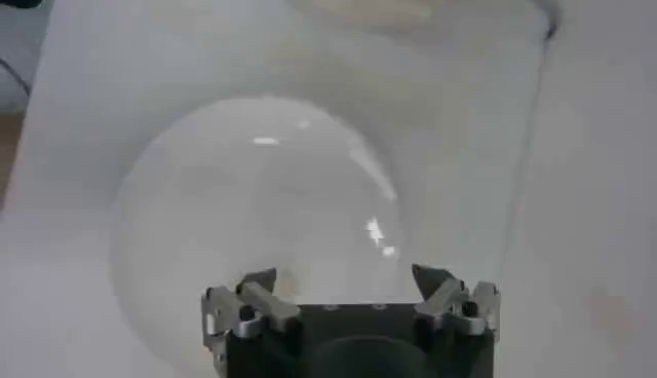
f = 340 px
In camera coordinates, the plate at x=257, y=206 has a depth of 37 cm.
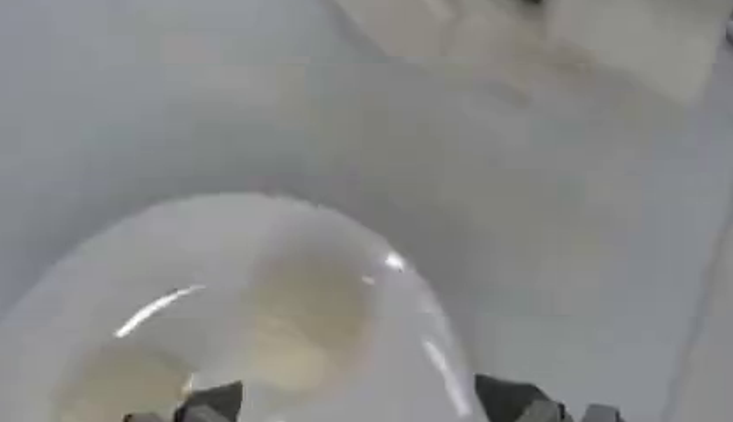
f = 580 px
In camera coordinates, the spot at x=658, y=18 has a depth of 23 cm.
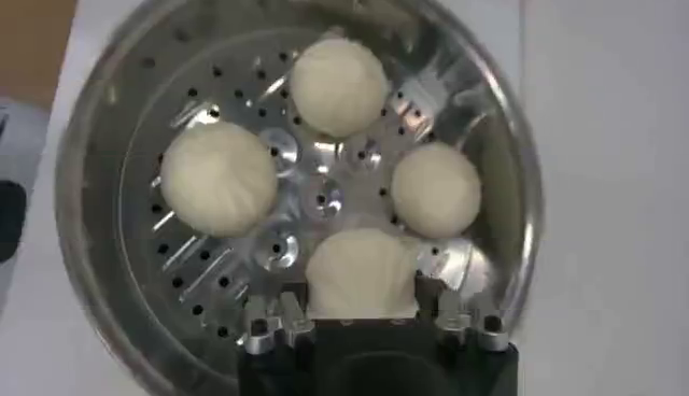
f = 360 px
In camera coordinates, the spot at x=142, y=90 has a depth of 24 cm.
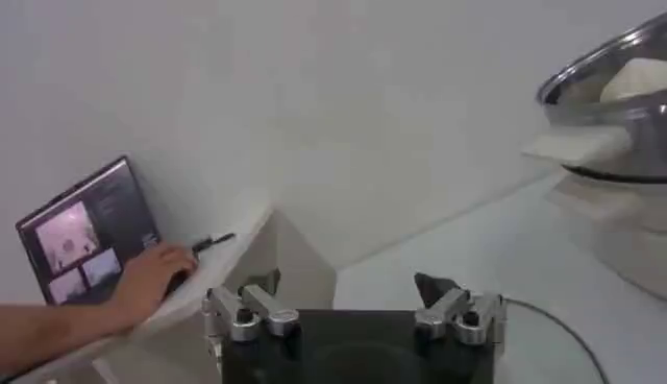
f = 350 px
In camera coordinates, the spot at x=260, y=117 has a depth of 67 cm.
